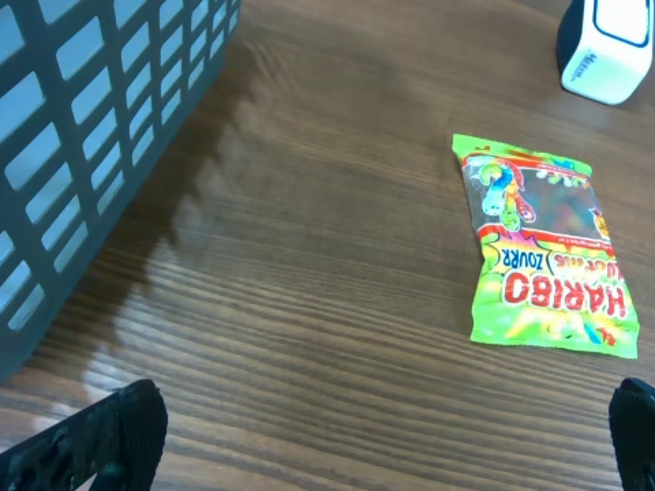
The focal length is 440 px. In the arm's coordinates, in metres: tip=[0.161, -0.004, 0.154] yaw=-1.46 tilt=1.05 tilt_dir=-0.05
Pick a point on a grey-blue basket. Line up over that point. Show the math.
Grey-blue basket: at (86, 74)
Going straight down, the gripper lands at: (300, 477)
Error right in the picture: about -0.113 m
Error up in the picture: about 0.125 m
Picture right, in the arm's axes = (cos(yaw), sin(yaw)) = (cos(-1.46), sin(-1.46)) = (0.111, -0.994)
Picture up, in the arm's axes = (-sin(yaw), cos(yaw)) = (0.994, 0.111)
Move = error right * picture right + error up * picture up = -0.113 * (0.111, -0.994) + 0.125 * (0.994, 0.111) = (0.112, 0.126) m
Target = tip + move = (0.161, -0.004) + (0.112, 0.126) = (0.273, 0.122) m
Distance to move = sqrt(0.112^2 + 0.126^2) = 0.169 m
Lined up to begin with (within 0.02 m)? 0.169 >= 0.02, so no
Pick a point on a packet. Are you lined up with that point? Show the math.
Packet: at (553, 298)
Going straight down, the gripper lands at: (300, 477)
Error right in the picture: about 0.163 m
Error up in the picture: about 0.119 m
Picture right, in the arm's axes = (cos(yaw), sin(yaw)) = (cos(-1.46), sin(-1.46)) = (0.111, -0.994)
Picture up, in the arm's axes = (-sin(yaw), cos(yaw)) = (0.994, 0.111)
Move = error right * picture right + error up * picture up = 0.163 * (0.111, -0.994) + 0.119 * (0.994, 0.111) = (0.136, -0.149) m
Target = tip + move = (0.161, -0.004) + (0.136, -0.149) = (0.297, -0.153) m
Distance to move = sqrt(0.136^2 + (-0.149)^2) = 0.202 m
Lined up (within 0.02 m)? 0.202 >= 0.02, so no
